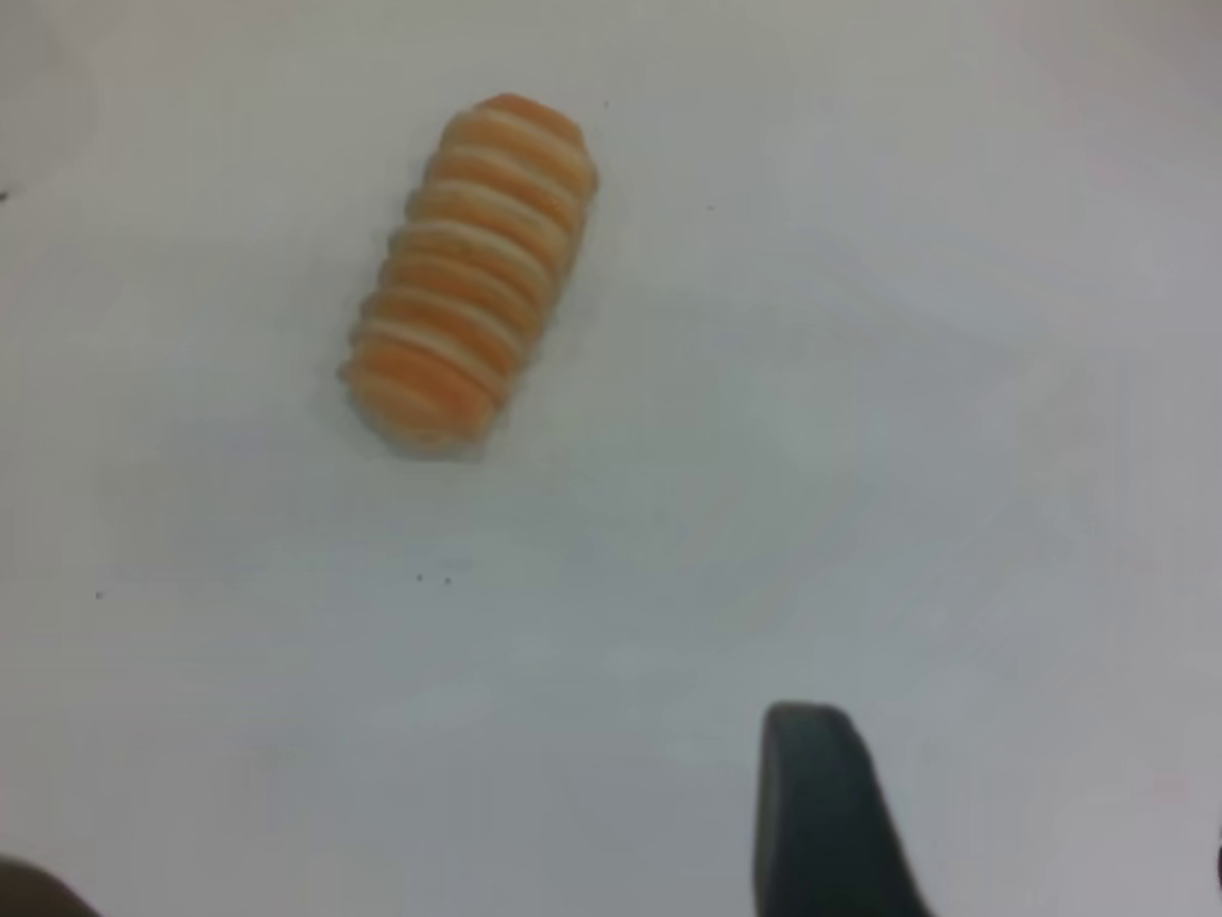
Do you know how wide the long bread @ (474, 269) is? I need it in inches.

2.5

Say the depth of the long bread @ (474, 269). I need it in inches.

17.9

